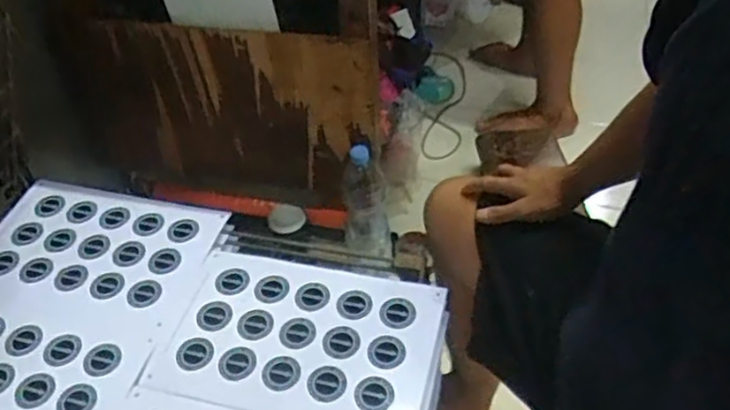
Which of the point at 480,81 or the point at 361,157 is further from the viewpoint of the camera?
the point at 480,81

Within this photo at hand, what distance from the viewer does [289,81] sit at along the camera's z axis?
1.120 m

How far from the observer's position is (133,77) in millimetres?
1177

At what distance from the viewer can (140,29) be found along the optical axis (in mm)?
1114

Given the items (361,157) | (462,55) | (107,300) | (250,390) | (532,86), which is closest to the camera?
(250,390)

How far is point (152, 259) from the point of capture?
35.91 inches

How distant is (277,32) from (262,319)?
497 mm

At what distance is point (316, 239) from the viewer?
1.399 meters

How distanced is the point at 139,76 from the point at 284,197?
35.6 cm

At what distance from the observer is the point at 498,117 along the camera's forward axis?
172.0 cm

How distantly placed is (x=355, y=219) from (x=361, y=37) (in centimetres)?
35.1

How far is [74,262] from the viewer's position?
92.0 cm

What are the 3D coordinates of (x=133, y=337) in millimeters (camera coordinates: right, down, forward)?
(-288, 165, 825)

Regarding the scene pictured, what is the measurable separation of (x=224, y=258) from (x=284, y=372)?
0.214 m

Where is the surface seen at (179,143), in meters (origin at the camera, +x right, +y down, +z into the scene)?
(-0.368, -0.122, 1.314)

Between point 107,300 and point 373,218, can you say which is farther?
point 373,218

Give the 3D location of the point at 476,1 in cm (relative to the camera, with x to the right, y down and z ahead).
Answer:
(37.0, -67.4, 218.9)

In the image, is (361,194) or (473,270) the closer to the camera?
(473,270)

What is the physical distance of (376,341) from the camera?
31.46 inches

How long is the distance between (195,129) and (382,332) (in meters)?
0.689

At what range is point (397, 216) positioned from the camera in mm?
1528

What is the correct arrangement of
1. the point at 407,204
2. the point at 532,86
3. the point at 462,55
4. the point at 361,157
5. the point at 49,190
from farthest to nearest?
the point at 462,55, the point at 532,86, the point at 407,204, the point at 361,157, the point at 49,190

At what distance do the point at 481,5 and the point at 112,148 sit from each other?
1374mm
